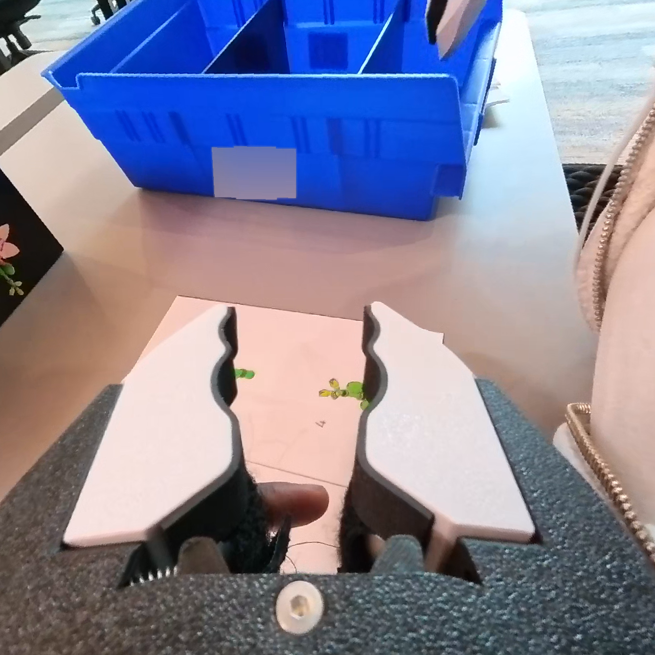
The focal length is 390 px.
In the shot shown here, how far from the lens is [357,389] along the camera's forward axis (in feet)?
0.697

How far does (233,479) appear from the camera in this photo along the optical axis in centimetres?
6.9

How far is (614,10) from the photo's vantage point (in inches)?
85.35

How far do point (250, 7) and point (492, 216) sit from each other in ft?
1.026

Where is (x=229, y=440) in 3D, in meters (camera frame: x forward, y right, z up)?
(0.076, -0.020, -0.023)

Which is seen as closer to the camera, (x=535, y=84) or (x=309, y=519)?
(x=309, y=519)

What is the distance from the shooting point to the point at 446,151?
0.767 ft

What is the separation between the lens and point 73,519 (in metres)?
0.061

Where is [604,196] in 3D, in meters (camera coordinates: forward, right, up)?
(0.269, 0.176, 0.083)

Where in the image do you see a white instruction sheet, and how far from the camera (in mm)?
(288, 353), 230 mm

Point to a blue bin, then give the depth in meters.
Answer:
[338,108], 0.228 meters

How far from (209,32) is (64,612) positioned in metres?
0.505

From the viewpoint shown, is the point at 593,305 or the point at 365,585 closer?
the point at 365,585

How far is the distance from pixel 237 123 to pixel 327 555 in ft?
0.835

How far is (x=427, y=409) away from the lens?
0.086 metres

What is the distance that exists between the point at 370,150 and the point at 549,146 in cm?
17.4

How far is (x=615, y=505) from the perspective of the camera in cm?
13.5

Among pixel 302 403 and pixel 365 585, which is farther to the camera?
pixel 302 403

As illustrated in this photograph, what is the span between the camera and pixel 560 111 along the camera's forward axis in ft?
5.449
